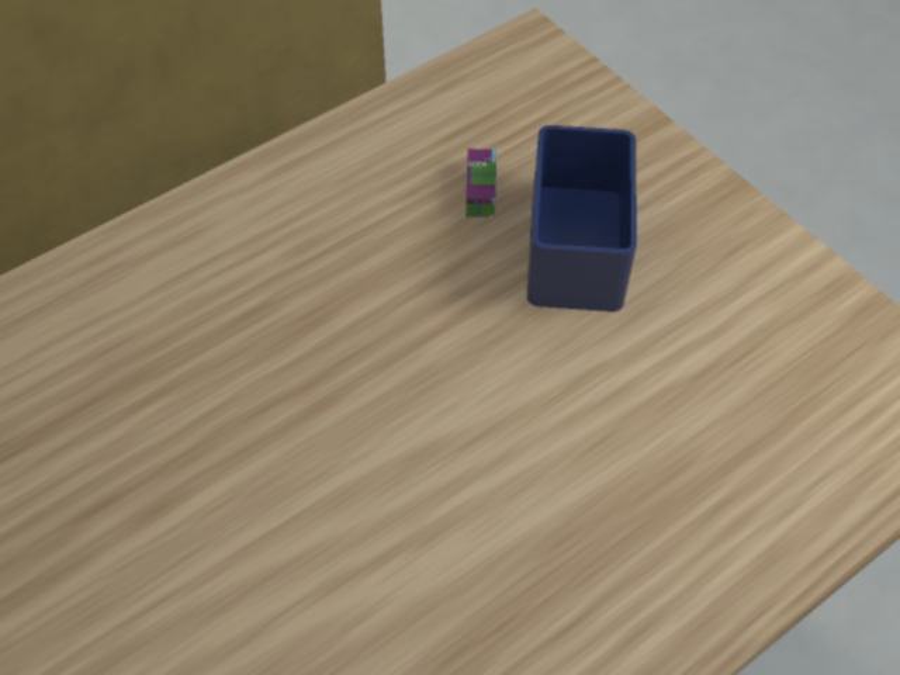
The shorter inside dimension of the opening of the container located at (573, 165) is 6.4 centimetres.
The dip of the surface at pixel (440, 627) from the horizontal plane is 0 deg.
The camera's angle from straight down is 35 deg.
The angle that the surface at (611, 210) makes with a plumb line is 90 deg.
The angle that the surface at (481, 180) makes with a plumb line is 90 deg.
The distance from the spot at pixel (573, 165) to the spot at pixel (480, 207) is 7.8 centimetres.
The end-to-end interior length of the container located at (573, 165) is 11.0 centimetres.
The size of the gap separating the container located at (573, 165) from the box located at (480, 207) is 2.8 centimetres.
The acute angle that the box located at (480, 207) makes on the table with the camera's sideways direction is 88 deg.
